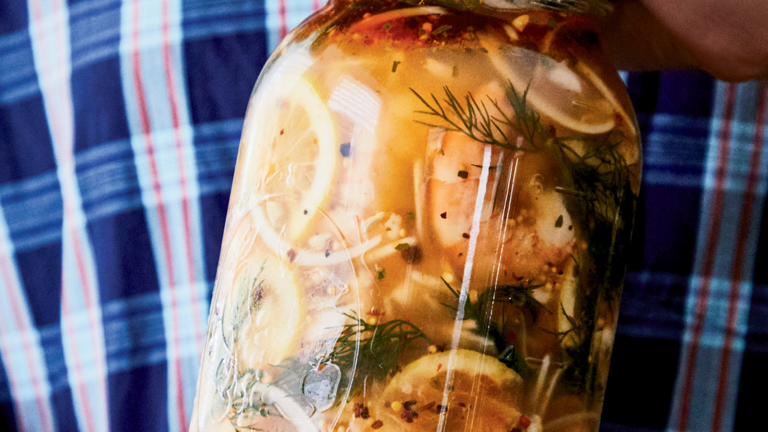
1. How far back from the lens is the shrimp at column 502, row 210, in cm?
39.1 cm
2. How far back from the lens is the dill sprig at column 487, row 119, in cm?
38.8 cm
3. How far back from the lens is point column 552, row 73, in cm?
40.2 cm
